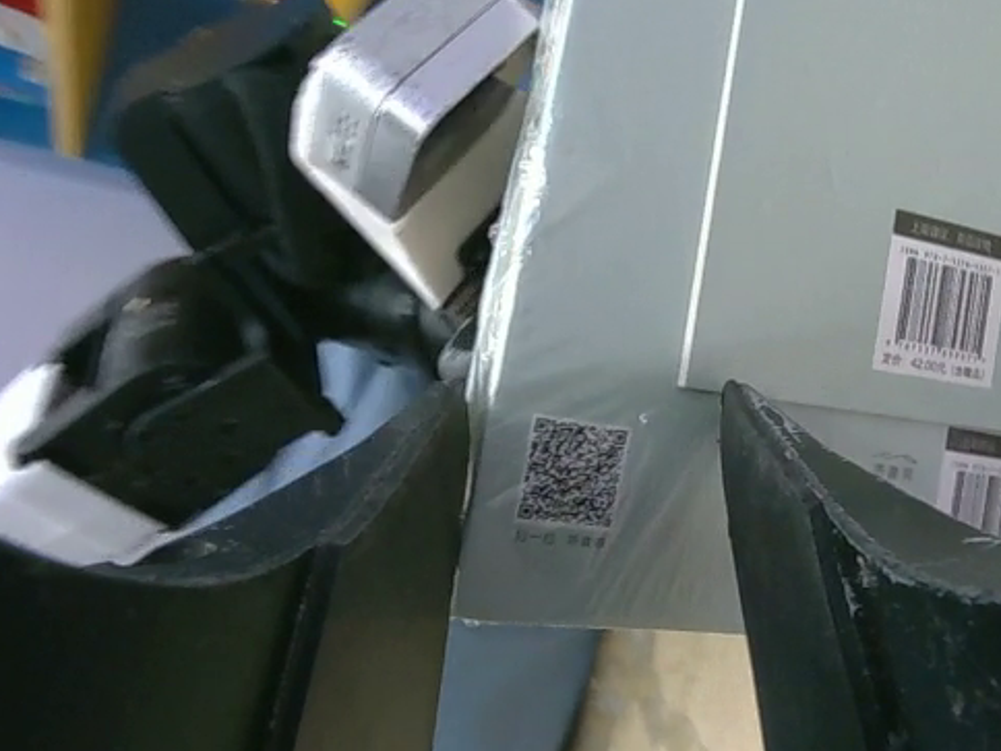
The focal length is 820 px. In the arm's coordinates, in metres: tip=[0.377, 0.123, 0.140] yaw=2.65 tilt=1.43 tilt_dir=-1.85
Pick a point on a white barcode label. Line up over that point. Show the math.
White barcode label: at (946, 278)
Spot straight below the gripper: (598, 400)
Error right in the picture: about 0.031 m
Error up in the picture: about 0.029 m
Picture right, in the arm's axes = (cos(yaw), sin(yaw)) = (cos(2.65), sin(2.65)) = (-0.882, 0.472)
Picture up, in the arm's axes = (-sin(yaw), cos(yaw)) = (-0.472, -0.882)
Move = error right * picture right + error up * picture up = 0.031 * (-0.882, 0.472) + 0.029 * (-0.472, -0.882) = (-0.041, -0.011) m
Goal = tip + move = (0.377, 0.123) + (-0.041, -0.011) = (0.336, 0.112) m
Distance to move = sqrt((-0.041)^2 + (-0.011)^2) = 0.042 m
Lined up already (within 0.02 m)? 0.042 >= 0.02, so no
